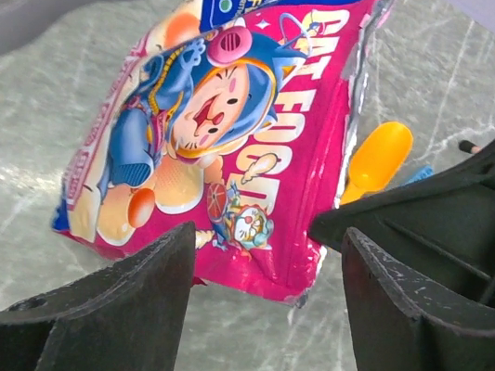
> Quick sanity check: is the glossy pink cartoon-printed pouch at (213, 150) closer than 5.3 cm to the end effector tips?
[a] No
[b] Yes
a
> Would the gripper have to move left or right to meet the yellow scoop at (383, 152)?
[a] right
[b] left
a
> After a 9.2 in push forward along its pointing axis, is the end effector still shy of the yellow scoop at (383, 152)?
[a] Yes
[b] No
a
